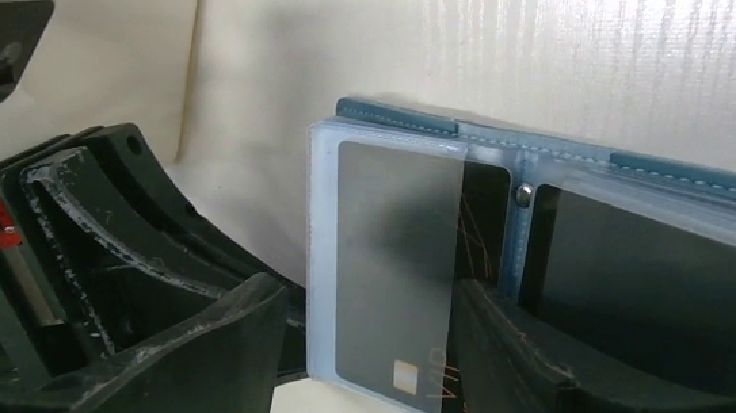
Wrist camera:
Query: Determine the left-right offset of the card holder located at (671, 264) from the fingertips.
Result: right by 6.1 centimeters
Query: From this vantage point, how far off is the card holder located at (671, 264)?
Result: 10.6 centimeters
